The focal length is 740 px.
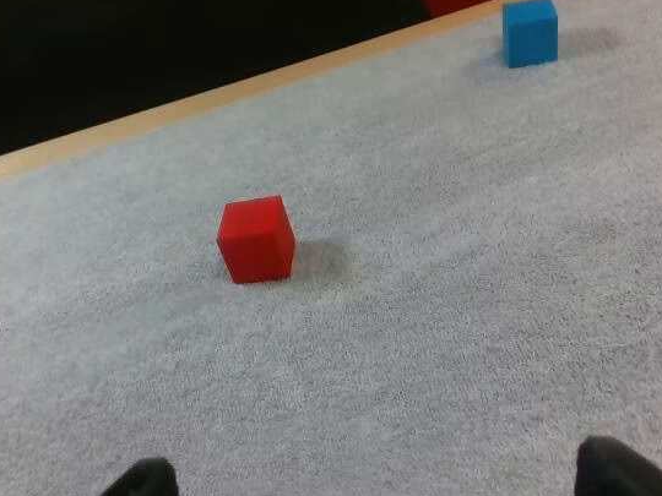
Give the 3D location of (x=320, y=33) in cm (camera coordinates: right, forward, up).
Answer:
(-1.2, 88.6, 25.0)

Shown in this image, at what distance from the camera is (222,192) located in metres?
0.564

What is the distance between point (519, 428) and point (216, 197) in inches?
11.64

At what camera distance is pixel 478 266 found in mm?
450

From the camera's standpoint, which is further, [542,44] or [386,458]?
[542,44]

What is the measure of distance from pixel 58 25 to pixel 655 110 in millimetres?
664

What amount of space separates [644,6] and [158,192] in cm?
44.1

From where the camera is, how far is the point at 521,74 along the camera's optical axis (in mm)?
607

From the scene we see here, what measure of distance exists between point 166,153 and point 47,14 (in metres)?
0.364

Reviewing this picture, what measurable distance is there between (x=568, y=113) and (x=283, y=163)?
0.214 meters

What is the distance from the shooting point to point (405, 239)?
0.483 m

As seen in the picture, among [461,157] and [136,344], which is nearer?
[136,344]

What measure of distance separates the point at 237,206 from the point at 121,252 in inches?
4.24

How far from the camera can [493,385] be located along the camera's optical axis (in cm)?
38.1

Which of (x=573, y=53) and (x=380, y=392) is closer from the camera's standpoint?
(x=380, y=392)

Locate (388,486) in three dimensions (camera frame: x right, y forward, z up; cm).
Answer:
(2.7, 34.7, -11.2)

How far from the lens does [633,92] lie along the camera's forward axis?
1.827 feet

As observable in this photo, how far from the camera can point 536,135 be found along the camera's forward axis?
1.771 ft

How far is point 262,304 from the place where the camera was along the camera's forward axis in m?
0.462

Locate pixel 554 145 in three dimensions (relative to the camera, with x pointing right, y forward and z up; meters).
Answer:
(0.156, 0.526, 0.072)

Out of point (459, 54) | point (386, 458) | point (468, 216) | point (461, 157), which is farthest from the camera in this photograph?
point (459, 54)

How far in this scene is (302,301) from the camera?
45.7 cm

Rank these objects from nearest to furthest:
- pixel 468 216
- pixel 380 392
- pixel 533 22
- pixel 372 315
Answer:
pixel 380 392 < pixel 372 315 < pixel 468 216 < pixel 533 22
